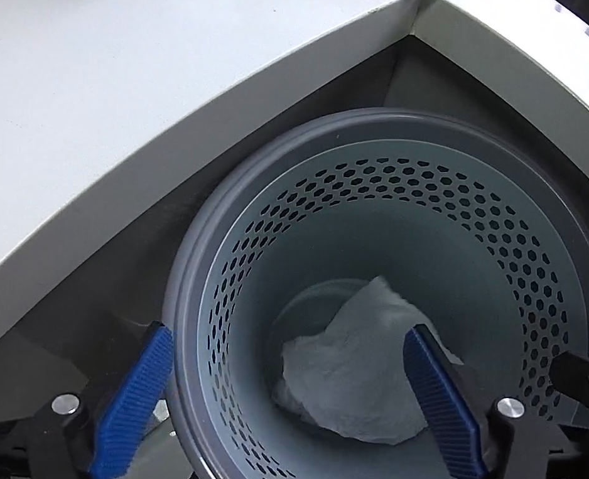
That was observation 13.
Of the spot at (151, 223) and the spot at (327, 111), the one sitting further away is the spot at (327, 111).
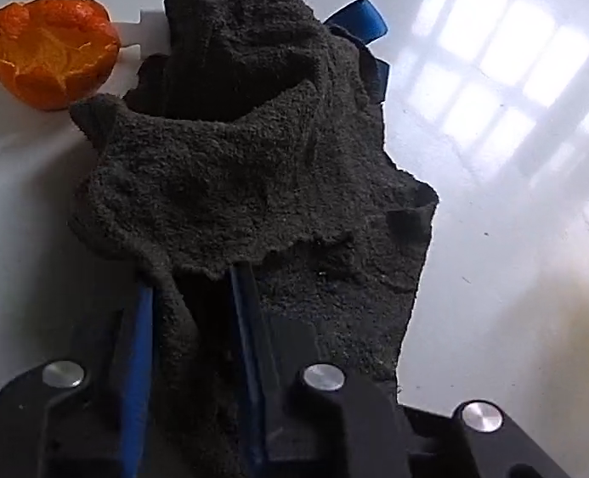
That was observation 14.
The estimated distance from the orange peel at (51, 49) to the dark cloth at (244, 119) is 7.8 centimetres.
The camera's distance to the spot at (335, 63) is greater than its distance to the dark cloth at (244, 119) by 2.1 centimetres.
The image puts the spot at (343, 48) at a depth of 15.7 centimetres.
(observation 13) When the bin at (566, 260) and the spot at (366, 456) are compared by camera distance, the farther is the spot at (366, 456).
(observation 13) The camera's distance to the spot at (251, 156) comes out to 20.1 centimetres.
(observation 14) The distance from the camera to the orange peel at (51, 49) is 14.9 centimetres.
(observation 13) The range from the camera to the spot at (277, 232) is 27.1 centimetres.
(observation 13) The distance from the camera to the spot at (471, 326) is 33.3 centimetres.
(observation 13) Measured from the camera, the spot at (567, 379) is 12.4 centimetres away.
